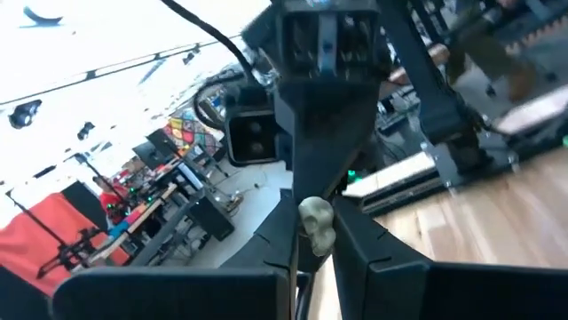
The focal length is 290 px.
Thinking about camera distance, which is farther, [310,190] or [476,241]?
[476,241]

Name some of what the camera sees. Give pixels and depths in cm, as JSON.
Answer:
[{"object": "small yellowish trinket", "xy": [316, 224], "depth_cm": 9.5}]

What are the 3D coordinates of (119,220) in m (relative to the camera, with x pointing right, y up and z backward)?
(-2.081, -0.721, -3.565)

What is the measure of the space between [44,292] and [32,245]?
0.51 metres

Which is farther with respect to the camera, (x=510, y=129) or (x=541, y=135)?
(x=510, y=129)

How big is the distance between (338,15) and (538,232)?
439 millimetres

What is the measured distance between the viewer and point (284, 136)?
8.86 inches

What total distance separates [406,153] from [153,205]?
9.323 ft

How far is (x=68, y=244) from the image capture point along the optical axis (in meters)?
3.19

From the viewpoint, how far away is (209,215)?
3.48m

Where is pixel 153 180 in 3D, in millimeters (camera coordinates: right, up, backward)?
(-1803, -241, -3890)

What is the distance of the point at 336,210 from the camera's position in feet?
0.30

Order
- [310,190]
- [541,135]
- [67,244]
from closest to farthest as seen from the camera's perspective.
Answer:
[310,190] → [541,135] → [67,244]

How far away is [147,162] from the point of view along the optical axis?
13.033 ft

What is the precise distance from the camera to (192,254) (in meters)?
3.73

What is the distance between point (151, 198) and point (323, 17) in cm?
397.1

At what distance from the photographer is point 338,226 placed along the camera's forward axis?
0.09m

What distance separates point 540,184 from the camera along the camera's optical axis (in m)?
0.45
